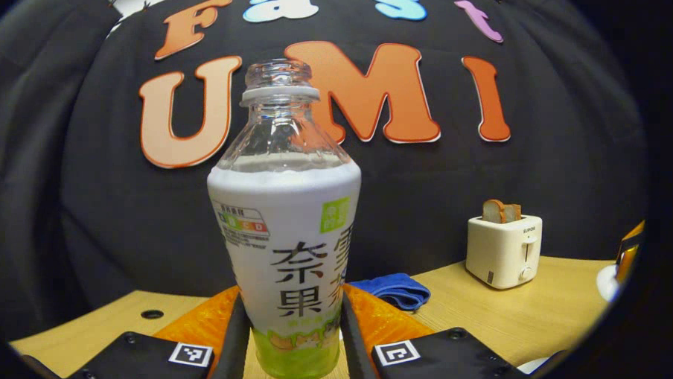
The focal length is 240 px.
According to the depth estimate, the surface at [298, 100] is 3.2 inches from the camera.
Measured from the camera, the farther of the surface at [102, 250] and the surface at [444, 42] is the surface at [444, 42].
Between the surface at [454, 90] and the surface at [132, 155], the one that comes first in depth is the surface at [132, 155].
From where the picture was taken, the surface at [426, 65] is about 18.7 inches away.
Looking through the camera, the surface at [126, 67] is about 14.8 inches away.
